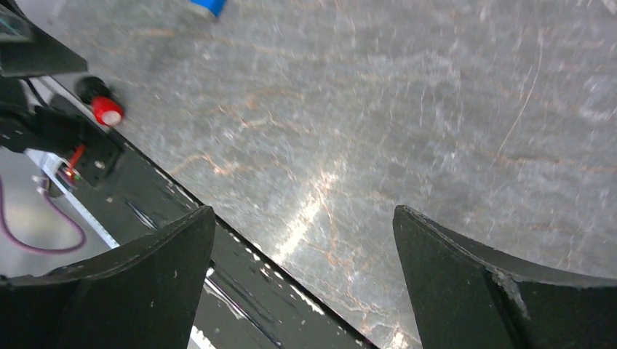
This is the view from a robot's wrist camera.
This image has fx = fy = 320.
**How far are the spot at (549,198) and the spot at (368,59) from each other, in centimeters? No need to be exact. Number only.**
22

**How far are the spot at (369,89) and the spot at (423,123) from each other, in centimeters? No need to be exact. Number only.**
7

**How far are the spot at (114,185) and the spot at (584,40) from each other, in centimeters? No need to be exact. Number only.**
56

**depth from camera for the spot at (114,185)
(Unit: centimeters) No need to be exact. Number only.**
45

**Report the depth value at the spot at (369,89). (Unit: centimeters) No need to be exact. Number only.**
34

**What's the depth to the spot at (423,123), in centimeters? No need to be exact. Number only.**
31

